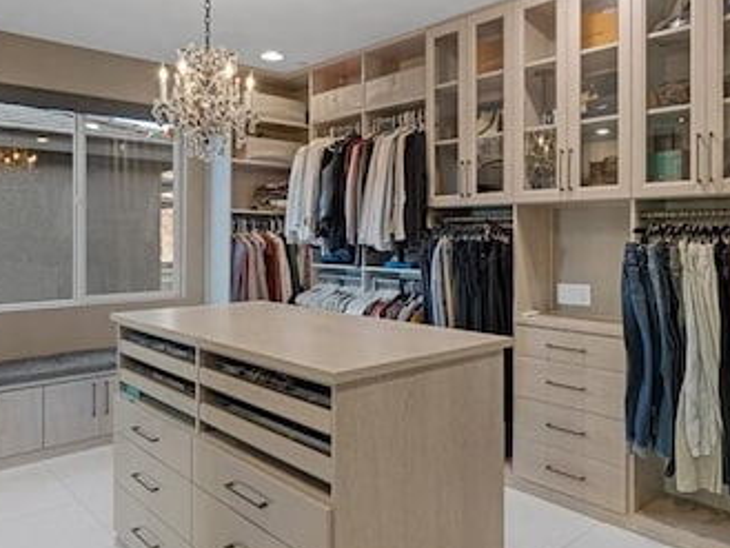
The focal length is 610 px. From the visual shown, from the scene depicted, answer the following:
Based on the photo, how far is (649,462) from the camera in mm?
3008

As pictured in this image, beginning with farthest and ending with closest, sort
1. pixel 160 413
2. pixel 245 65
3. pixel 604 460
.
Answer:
pixel 245 65 → pixel 604 460 → pixel 160 413

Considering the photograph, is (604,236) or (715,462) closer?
(715,462)

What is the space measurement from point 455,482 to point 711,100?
194cm

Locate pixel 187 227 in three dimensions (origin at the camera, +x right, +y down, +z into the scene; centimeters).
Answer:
(-140, -39, 495)

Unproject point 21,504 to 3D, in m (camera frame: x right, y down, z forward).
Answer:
(-1.73, 1.16, 3.27)

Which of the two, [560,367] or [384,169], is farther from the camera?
[384,169]

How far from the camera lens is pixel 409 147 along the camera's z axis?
3.79m

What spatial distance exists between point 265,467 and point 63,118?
3560mm

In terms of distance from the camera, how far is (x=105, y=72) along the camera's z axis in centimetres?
439

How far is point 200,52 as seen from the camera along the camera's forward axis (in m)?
2.73

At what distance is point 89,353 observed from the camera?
14.4ft

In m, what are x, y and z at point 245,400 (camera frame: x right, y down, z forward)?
(-0.37, 0.39, 1.95)

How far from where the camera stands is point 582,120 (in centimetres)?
301

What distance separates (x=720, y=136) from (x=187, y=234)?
150 inches

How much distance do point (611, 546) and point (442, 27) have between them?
2.92 meters

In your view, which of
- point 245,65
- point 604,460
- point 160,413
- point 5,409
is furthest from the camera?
point 245,65

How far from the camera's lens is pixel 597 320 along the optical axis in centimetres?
324

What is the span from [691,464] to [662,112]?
1.57 metres

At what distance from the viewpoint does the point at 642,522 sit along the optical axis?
285 cm

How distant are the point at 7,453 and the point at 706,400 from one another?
12.3ft

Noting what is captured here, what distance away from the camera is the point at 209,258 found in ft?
16.5
